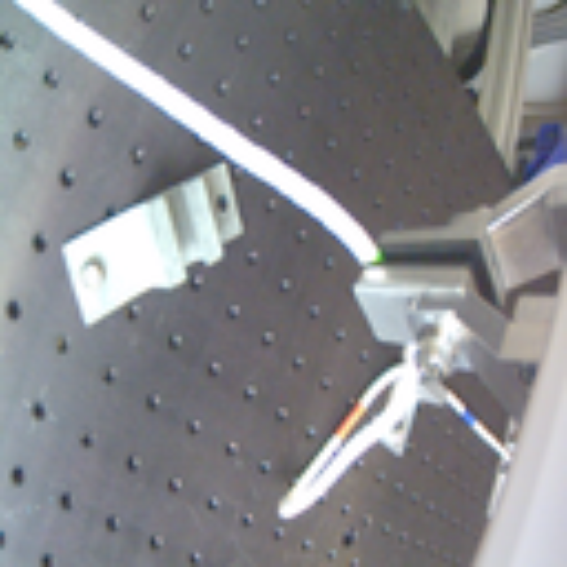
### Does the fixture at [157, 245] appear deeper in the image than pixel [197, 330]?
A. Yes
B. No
B.

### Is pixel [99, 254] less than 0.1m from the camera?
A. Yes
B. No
B.

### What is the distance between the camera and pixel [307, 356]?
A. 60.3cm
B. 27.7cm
B.

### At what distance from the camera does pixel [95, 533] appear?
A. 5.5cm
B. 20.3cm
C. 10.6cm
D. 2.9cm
B.

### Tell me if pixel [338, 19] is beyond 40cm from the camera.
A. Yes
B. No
B.

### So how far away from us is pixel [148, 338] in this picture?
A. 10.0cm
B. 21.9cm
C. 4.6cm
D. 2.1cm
B.

